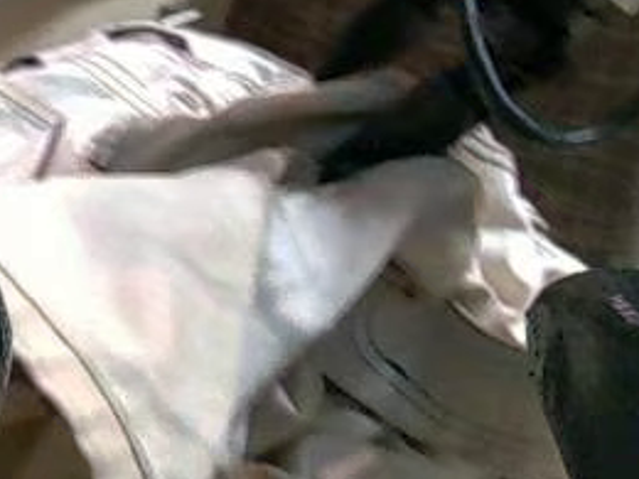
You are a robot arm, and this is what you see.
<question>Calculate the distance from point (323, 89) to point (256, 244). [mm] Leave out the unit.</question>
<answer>79</answer>
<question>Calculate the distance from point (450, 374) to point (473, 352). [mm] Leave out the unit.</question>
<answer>12</answer>
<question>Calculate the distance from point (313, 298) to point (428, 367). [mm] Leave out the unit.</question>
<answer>95</answer>
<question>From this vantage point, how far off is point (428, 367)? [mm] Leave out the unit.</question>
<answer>393</answer>
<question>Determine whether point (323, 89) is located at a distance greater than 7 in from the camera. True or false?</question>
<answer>true</answer>
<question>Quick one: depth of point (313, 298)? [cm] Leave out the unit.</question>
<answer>31.4</answer>
